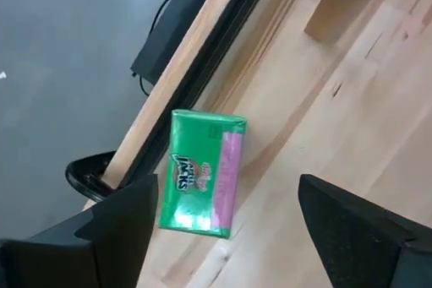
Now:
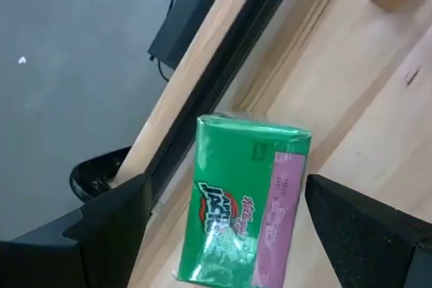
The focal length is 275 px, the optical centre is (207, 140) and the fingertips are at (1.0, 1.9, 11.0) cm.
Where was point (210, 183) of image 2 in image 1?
[180, 154]
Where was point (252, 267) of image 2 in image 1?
[210, 213]
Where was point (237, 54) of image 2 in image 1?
[204, 72]
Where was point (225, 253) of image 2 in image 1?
[191, 204]
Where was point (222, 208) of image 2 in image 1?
[189, 171]
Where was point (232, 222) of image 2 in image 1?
[195, 181]
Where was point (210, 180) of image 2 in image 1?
[180, 152]
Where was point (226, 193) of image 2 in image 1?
[191, 161]
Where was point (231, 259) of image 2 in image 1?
[195, 208]
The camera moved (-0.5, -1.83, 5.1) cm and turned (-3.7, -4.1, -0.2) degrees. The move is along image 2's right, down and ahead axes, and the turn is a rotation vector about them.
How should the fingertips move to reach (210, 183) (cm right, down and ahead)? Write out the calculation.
Match in image 1: (180, 154)
Lens distortion: small
With the camera's turn undone = (180, 154) rotated by (3.7, 4.1, 0.2) degrees = (200, 136)
Parallax in y = 136 - 183 = -47 px
Pixels from centre = 136 - 140 = -4 px
Depth = (focal length * move down - pixels from centre * move ahead) / parallax = (275 * (-1.83) - (-4) * 5.1) / (-47) = (-503.25 - (-20.4)) / (-47) = -482.85 / (-47) = 10.3 cm
Right of the camera = (x - centre x) * depth / focal length = (210 - 207) * 10.3 / 275 = 0.1 cm
Down from the camera = (y - centre y) * depth / focal length = (183 - 140) * 10.3 / 275 = 1.6 cm
Offset = (right, down, depth) - fingertips = (0.1, 1.6, 10.3) - (1.0, 1.9, 11.0) = (-0.9, -0.3, -0.7) cm
Would closing now pinch that exact spot? yes
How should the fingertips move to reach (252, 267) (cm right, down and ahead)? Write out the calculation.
Match in image 1: (210, 213)
Lens distortion: small
With the camera's turn undone = (210, 213) rotated by (3.7, 4.1, 0.2) degrees = (229, 195)
Parallax in y = 195 - 267 = -72 px
Pixels from centre = 195 - 140 = 55 px
Depth = (focal length * move down - pixels from centre * move ahead) / parallax = (275 * (-1.83) - 55 * 5.1) / (-72) = (-503.25 - 280.5) / (-72) = -783.75 / (-72) = 10.9 cm
Right of the camera = (x - centre x) * depth / focal length = (252 - 207) * 10.9 / 275 = 1.8 cm
Down from the camera = (y - centre y) * depth / focal length = (267 - 140) * 10.9 / 275 = 5.0 cm
Offset = (right, down, depth) - fingertips = (1.8, 5.0, 10.9) - (1.0, 1.9, 11.0) = (0.8, 3.1, -0.1) cm
Would closing now pinch that exact spot? no
